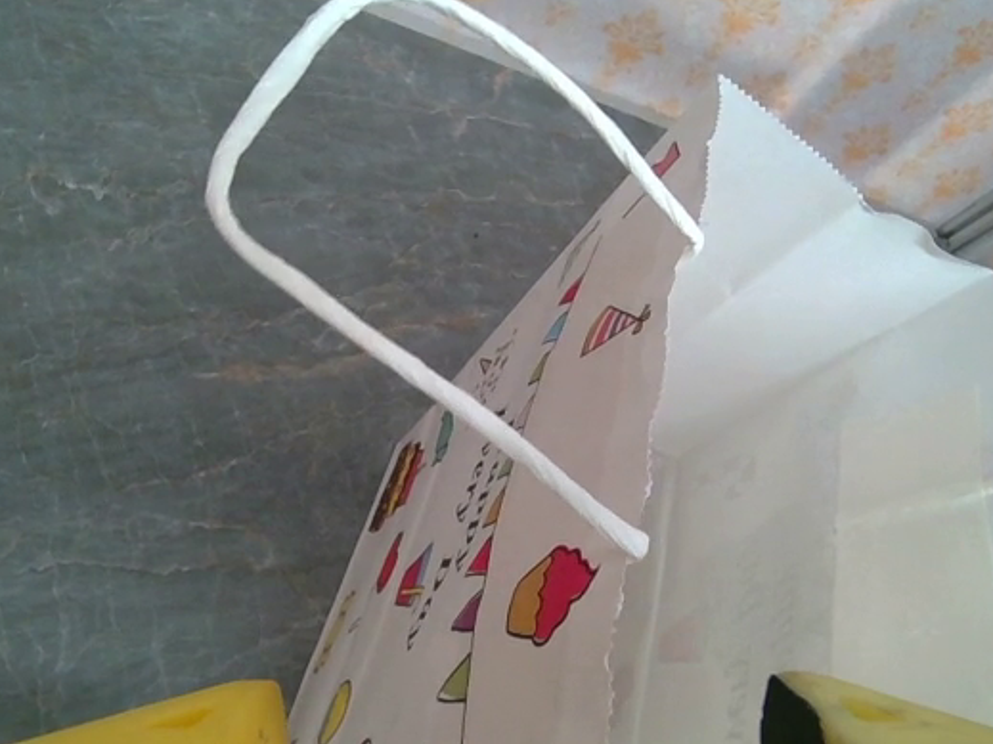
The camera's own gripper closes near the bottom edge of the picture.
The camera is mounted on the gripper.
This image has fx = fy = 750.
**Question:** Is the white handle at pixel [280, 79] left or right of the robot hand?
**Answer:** left

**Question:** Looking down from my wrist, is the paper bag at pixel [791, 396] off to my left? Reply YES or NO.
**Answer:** NO.

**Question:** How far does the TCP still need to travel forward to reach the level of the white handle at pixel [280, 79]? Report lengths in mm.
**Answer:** 80

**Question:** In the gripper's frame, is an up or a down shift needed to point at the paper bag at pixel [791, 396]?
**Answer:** down

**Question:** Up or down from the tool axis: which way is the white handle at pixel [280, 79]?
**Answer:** up

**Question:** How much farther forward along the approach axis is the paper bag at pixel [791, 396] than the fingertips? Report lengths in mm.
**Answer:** 189

